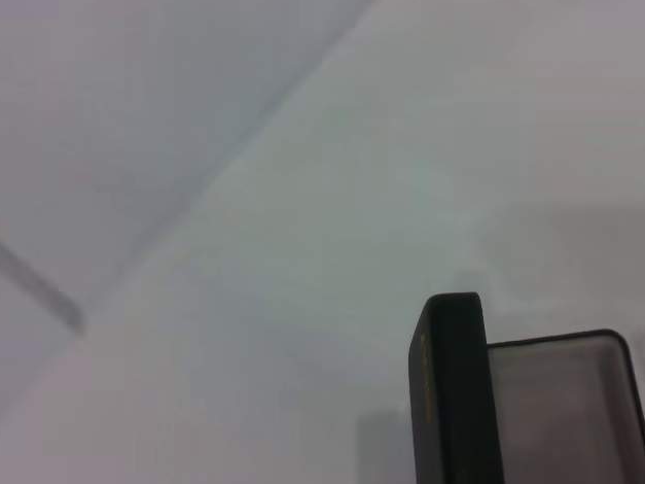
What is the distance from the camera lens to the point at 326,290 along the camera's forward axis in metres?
0.372

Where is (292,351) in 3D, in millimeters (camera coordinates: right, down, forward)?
(-17, 63, 357)

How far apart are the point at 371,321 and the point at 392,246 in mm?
50

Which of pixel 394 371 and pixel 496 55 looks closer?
pixel 394 371

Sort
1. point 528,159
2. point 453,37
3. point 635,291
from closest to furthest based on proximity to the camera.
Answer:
point 635,291, point 528,159, point 453,37

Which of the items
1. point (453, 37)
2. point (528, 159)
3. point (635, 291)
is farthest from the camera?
point (453, 37)

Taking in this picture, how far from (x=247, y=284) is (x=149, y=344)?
69mm

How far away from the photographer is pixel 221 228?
1.371 feet

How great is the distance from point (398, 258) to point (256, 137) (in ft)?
0.487

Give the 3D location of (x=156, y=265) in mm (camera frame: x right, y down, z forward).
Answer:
(-109, 15, 413)

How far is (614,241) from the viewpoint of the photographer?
1.124 ft

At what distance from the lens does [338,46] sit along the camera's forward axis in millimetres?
483

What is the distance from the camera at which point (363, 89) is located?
0.454 m

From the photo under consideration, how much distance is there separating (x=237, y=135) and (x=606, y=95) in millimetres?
242

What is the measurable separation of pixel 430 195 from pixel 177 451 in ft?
0.688

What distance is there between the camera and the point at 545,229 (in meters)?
0.357

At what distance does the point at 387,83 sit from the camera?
0.451m

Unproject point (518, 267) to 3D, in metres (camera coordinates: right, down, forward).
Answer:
(0.108, 0.014, 0.349)

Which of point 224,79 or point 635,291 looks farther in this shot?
point 224,79

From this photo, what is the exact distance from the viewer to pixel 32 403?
0.384 meters

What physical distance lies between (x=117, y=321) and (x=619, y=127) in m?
0.332

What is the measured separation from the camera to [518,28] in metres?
0.447
